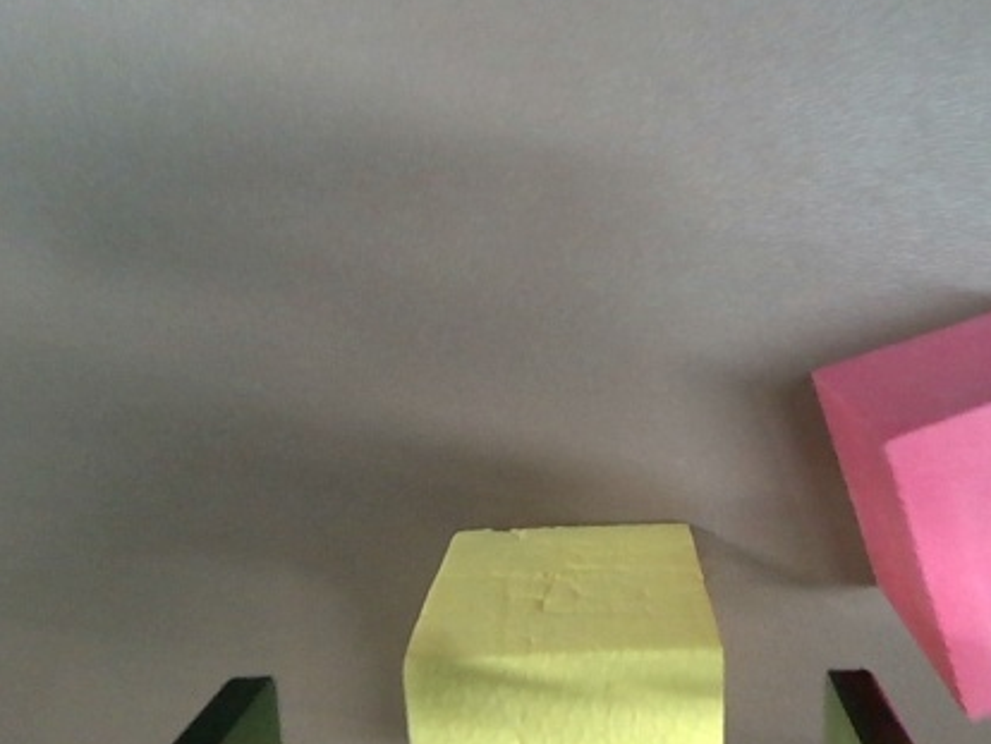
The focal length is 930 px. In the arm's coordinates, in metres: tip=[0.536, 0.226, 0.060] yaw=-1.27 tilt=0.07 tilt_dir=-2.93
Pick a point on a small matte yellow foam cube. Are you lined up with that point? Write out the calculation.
Small matte yellow foam cube: pixel (566, 649)
Going straight down, the gripper lands at: (558, 655)
Gap right in the picture ≈ 0.001 m
Gap up in the picture ≈ 0.001 m
Picture right, in the arm's axes = (cos(yaw), sin(yaw)) = (cos(-1.27), sin(-1.27)) = (0.296, -0.955)
Picture up, in the arm's axes = (-sin(yaw), cos(yaw)) = (0.955, 0.296)
Move = gap right × picture right + gap up × picture up = 0.001 × (0.296, -0.955) + 0.001 × (0.955, 0.296) = (0.001, -0.001) m
Target = tip + move = (0.536, 0.226) + (0.001, -0.001) = (0.537, 0.225) m
Distance to move = √(0.001² + (-0.001)²) = 0.001 m
Lined up (within 0.02 m)? 0.001 < 0.02, so yes
